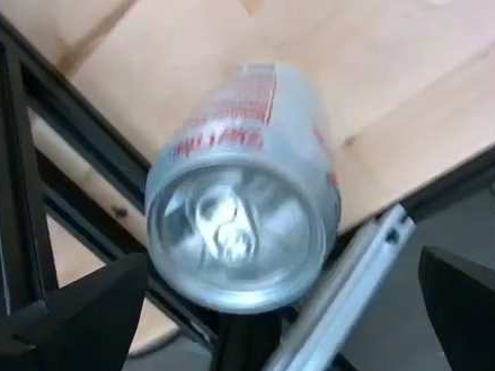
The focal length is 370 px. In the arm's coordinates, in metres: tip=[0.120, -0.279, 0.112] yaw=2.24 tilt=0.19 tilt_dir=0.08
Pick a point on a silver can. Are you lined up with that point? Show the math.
Silver can: at (242, 186)
Going straight down, the gripper lands at: (273, 255)
Offset right in the picture: about -0.010 m
Offset up in the picture: about 0.022 m
Picture right, in the arm's axes = (cos(yaw), sin(yaw)) = (cos(2.24), sin(2.24)) = (-0.620, 0.784)
Picture up, in the arm's axes = (-sin(yaw), cos(yaw)) = (-0.784, -0.620)
Move = offset right * picture right + offset up * picture up = -0.010 * (-0.620, 0.784) + 0.022 * (-0.784, -0.620) = (-0.011, -0.021) m
New position = tip + move = (0.120, -0.279) + (-0.011, -0.021) = (0.109, -0.300) m
Distance to move = sqrt((-0.011)^2 + (-0.021)^2) = 0.024 m
Lined up (within 0.02 m)? 0.024 >= 0.02, so no
